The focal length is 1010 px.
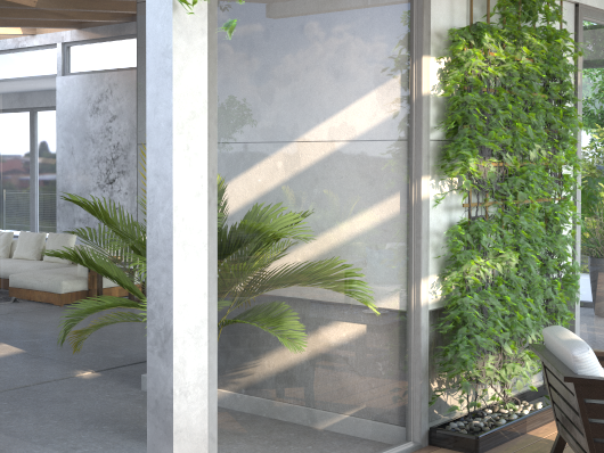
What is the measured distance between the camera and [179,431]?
13.3ft

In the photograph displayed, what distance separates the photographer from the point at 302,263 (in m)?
4.78

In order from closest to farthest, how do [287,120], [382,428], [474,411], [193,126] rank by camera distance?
[193,126]
[287,120]
[382,428]
[474,411]

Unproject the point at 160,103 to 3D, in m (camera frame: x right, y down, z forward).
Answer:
(-0.57, -0.49, 4.00)

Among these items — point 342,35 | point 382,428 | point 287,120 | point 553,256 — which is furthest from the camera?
point 553,256

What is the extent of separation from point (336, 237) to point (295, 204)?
37 centimetres

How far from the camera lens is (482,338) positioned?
5681 mm

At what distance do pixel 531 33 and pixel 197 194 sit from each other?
2793 millimetres

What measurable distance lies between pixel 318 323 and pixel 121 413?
107 centimetres

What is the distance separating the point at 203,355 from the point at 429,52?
230 cm

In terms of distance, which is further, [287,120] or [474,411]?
[474,411]

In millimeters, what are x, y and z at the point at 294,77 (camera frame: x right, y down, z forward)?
(-36, -688, 4672)

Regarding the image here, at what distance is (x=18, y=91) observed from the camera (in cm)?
469

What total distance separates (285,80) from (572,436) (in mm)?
2153

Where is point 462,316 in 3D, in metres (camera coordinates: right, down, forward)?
(0.88, 0.50, 5.73)

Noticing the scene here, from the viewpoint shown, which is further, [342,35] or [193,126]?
[342,35]

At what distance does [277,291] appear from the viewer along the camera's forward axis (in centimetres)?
463

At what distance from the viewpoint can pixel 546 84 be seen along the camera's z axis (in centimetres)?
647

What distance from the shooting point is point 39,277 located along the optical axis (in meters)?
4.66

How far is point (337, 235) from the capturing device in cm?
500

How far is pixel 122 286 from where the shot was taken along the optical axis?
14.2ft

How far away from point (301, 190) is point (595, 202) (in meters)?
3.55

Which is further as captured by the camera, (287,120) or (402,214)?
(402,214)
